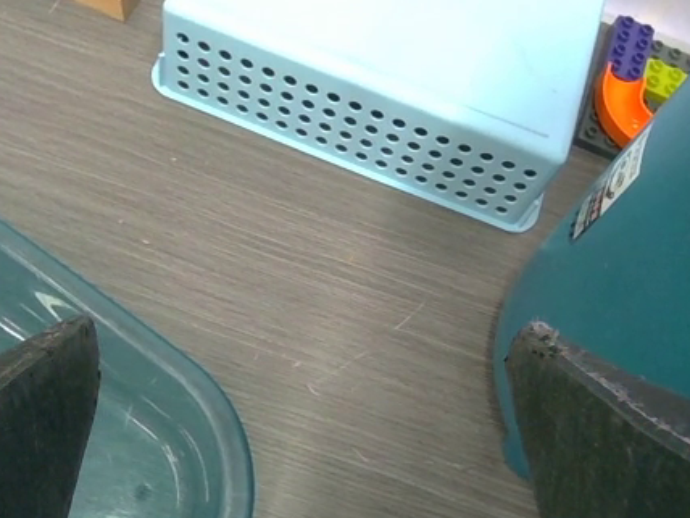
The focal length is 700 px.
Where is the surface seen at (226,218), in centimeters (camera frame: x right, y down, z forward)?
(-7.9, -2.7, 46.4)

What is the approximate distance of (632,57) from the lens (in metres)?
0.553

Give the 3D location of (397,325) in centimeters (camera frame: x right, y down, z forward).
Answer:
(3.4, 4.3, 45.6)

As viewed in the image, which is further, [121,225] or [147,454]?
[121,225]

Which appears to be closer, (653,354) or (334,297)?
(653,354)

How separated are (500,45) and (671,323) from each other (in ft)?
0.861

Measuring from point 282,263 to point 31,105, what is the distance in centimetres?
20.6

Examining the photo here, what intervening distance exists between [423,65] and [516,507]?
27.6 centimetres

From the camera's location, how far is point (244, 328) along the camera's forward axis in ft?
1.434

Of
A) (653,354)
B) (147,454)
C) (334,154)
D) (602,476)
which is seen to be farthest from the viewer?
(334,154)

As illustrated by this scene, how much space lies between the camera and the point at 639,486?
9.3cm

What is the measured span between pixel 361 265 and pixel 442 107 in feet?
0.379

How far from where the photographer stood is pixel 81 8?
1.661ft

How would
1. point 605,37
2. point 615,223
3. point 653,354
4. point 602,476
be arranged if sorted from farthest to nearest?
point 605,37 → point 615,223 → point 653,354 → point 602,476

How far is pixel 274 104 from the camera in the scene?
1.526 ft

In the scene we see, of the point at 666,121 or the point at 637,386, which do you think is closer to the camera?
the point at 637,386

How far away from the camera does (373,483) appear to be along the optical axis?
415 millimetres

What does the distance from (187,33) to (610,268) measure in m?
0.292

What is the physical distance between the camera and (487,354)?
46.0 centimetres

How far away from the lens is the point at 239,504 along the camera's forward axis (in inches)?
12.61

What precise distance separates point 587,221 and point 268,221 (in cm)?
22.0

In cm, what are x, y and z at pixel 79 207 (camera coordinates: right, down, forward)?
(-17.3, -3.4, 44.7)

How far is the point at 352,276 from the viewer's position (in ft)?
1.521
